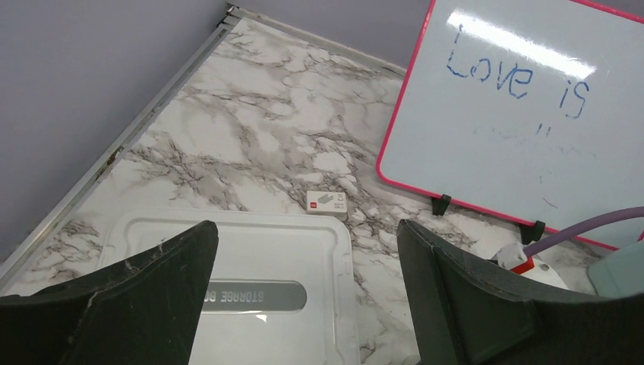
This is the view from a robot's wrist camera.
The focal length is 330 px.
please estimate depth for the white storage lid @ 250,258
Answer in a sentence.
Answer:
The white storage lid @ 250,258 appears at a camera distance of 39.7 centimeters.
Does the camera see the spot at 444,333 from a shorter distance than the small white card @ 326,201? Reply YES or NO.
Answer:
YES
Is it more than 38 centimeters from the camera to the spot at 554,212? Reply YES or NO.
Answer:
YES
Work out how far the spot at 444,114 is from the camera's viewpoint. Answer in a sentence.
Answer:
Seen from the camera, the spot at 444,114 lies at a depth of 45.5 centimeters.
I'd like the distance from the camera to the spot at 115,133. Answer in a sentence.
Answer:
The distance between the camera and the spot at 115,133 comes out to 48.5 centimeters.
